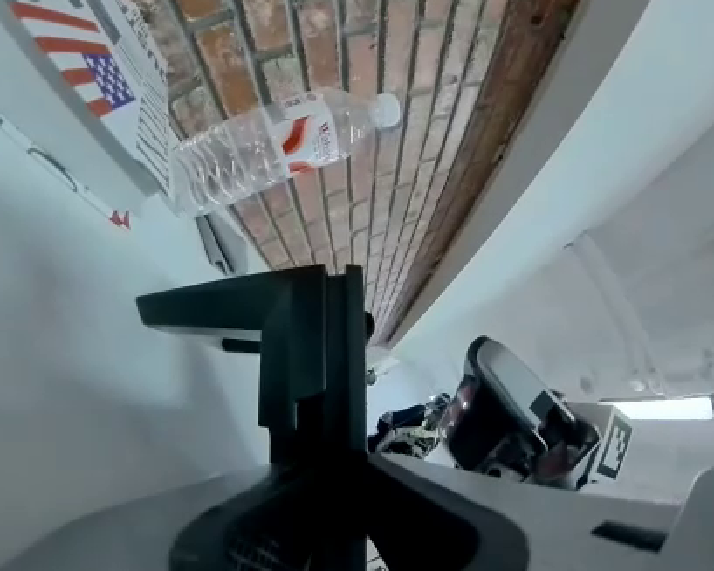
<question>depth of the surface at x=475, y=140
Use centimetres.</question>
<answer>59.8 centimetres</answer>
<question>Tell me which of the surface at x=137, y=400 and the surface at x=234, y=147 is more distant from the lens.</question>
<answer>the surface at x=234, y=147</answer>
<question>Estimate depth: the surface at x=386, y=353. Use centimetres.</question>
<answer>316.1 centimetres</answer>
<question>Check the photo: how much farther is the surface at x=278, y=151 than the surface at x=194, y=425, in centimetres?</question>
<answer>9.8 centimetres</answer>
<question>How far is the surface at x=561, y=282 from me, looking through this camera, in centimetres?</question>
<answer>170.4 centimetres</answer>
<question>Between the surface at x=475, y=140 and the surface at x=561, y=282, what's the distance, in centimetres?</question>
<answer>166.1 centimetres</answer>
